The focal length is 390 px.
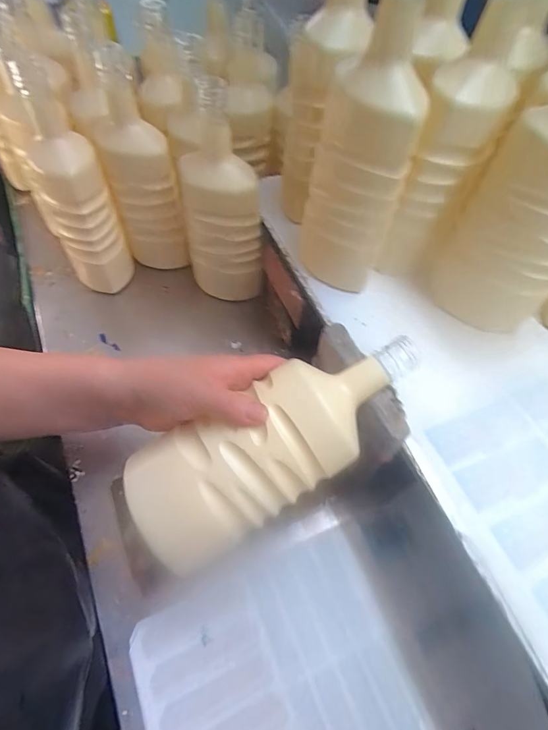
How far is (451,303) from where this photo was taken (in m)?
0.409

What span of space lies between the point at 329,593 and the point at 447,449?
0.602 ft

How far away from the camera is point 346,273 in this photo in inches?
16.09

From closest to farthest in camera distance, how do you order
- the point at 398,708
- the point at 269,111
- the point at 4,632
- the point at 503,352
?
the point at 4,632, the point at 398,708, the point at 503,352, the point at 269,111

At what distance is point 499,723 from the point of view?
0.314 metres

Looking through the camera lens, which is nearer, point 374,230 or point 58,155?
point 374,230

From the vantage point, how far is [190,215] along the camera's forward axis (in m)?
0.458

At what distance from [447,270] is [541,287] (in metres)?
0.084

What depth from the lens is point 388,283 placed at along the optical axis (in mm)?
428

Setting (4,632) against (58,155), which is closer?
(4,632)

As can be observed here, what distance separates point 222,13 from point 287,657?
2.402 ft

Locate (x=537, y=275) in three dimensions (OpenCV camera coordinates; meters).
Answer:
(0.237, -0.080, 0.346)

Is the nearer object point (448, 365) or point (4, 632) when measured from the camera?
point (4, 632)

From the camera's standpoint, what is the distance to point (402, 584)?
37.6 cm

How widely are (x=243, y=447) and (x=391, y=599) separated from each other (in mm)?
227

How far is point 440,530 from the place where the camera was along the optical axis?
1.257ft

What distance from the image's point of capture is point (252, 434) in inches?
11.69

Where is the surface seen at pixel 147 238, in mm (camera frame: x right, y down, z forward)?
(-172, -171, 541)

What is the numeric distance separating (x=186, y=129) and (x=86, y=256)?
0.642ft

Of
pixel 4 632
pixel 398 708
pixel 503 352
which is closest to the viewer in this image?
pixel 4 632

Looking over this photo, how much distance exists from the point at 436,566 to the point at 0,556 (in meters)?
0.366

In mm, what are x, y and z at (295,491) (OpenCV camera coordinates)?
(17, 98, 302)

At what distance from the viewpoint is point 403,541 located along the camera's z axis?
1.282 ft
